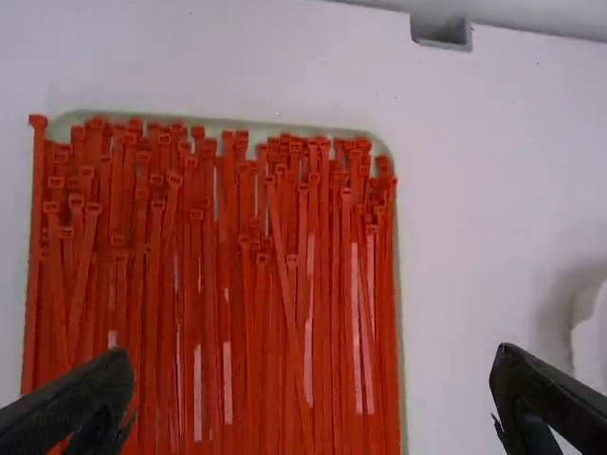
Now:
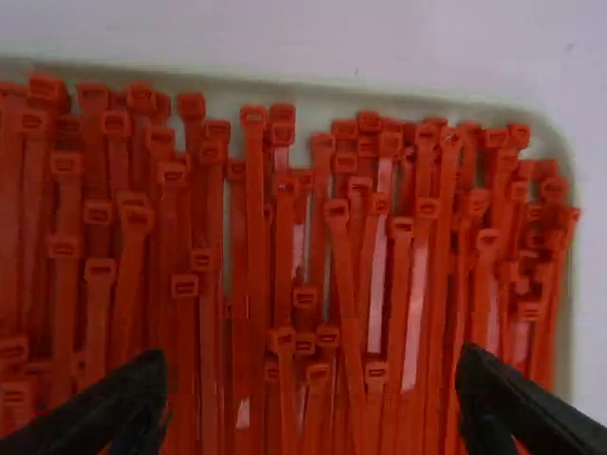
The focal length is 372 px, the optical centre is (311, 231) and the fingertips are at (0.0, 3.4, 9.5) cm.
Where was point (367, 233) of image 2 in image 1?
[285, 190]
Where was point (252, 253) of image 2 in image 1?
[228, 200]
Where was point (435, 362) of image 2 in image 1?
[324, 257]
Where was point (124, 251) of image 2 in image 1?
[169, 195]
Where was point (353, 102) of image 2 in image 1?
[277, 129]
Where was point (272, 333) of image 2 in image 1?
[238, 237]
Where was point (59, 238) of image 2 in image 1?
[140, 189]
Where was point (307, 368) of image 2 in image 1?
[257, 256]
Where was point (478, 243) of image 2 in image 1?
[342, 195]
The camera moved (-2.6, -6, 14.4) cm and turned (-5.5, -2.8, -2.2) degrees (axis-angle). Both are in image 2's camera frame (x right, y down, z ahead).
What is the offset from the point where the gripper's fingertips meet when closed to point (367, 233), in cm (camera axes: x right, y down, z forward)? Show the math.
Match in image 1: (285, 190)
Lens distortion: small
Without the rotation = (285, 190) rotated by (5.5, 2.8, 2.2) degrees = (305, 153)
Shift in y = 153 - 233 = -80 px
Pixels from centre = 153 - 231 = -78 px
Depth = (focal length * move down - pixels from centre * move ahead) / shift = (372 * (-6) - (-78) * 14.4) / (-80) = (-2232 - (-1123.2)) / (-80) = -1108.8 / (-80) = 13.9 cm
Right of the camera = (x - centre x) * depth / focal length = (367 - 311) * 13.9 / 372 = 2.1 cm
Down from the camera = (y - centre y) * depth / focal length = (233 - 231) * 13.9 / 372 = 0.1 cm
From the fingertips = (right, down, depth) - fingertips = (2.1, 0.1, 13.9) - (0.0, 3.4, 9.5) = (2.1, -3.3, 4.4) cm
Is that point where the fingertips would close? no
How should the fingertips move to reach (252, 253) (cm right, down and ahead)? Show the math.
Match in image 1: (228, 200)
Lens distortion: small
Without the rotation = (228, 200) rotated by (5.5, 2.8, 2.2) degrees = (248, 161)
Shift in y = 161 - 253 = -92 px
Pixels from centre = 161 - 231 = -70 px
Depth = (focal length * move down - pixels from centre * move ahead) / shift = (372 * (-6) - (-70) * 14.4) / (-92) = (-2232 - (-1008)) / (-92) = -1224 / (-92) = 13.3 cm
Right of the camera = (x - centre x) * depth / focal length = (252 - 311) * 13.3 / 372 = -2.1 cm
Down from the camera = (y - centre y) * depth / focal length = (253 - 231) * 13.3 / 372 = 0.8 cm
From the fingertips = (right, down, depth) - fingertips = (-2.1, 0.8, 13.3) - (0.0, 3.4, 9.5) = (-2.1, -2.6, 3.8) cm
Is that point where the fingertips would close? no
